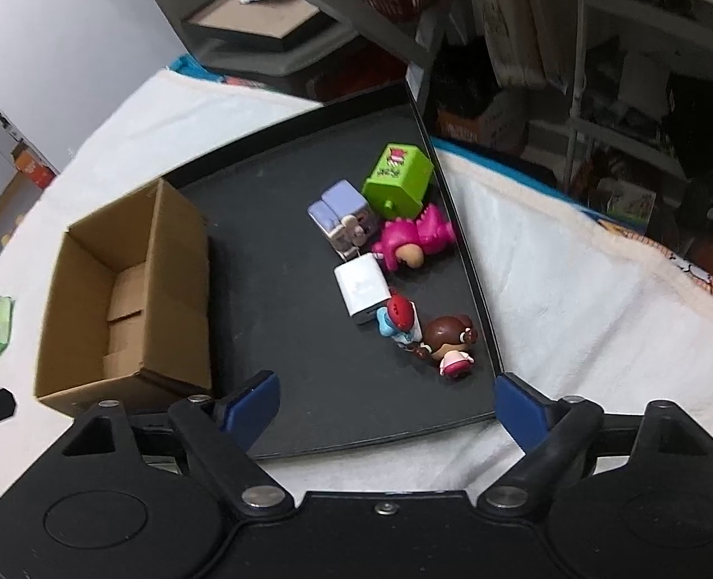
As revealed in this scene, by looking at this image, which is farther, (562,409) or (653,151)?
(653,151)

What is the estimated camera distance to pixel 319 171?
0.418m

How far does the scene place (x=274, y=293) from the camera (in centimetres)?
36.9

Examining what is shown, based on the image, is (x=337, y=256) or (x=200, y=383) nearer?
(x=200, y=383)

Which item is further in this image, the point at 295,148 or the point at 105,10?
the point at 105,10

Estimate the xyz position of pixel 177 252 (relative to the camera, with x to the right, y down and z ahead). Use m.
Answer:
(-0.158, -0.031, 0.342)

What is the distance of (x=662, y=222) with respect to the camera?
0.508 meters

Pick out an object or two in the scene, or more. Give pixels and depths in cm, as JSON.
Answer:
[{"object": "black tray", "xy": [291, 356], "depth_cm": 33.5}, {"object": "green cube", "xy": [397, 173], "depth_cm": 32.3}, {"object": "white charger block", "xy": [362, 284], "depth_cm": 32.3}, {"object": "brown-haired doll", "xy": [449, 345], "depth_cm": 27.6}]

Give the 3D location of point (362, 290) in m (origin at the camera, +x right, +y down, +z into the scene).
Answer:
(0.005, 0.001, 0.321)

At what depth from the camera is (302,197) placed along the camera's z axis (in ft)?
1.346

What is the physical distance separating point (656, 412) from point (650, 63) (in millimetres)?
750

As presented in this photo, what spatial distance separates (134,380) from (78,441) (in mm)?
216

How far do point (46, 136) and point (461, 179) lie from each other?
173.1 centimetres

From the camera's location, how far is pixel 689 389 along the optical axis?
0.216 meters

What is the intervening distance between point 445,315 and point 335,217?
118 mm

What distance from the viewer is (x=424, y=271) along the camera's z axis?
1.085 ft

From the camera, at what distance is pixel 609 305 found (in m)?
0.262

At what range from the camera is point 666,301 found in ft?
0.808
